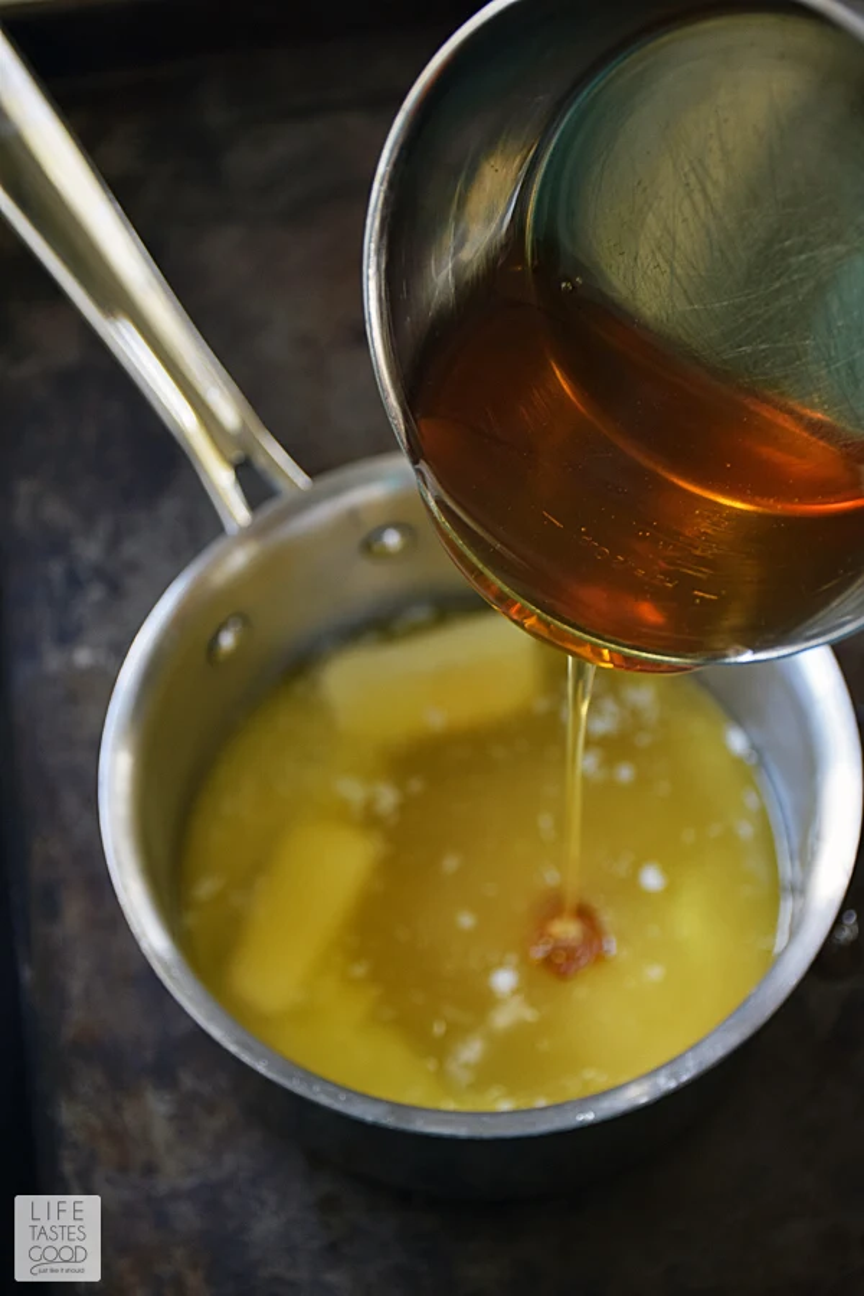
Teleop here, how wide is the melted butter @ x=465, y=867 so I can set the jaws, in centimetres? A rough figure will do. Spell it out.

Fourteen centimetres.

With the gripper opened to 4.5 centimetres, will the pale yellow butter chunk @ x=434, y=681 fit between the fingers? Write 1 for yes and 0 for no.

1

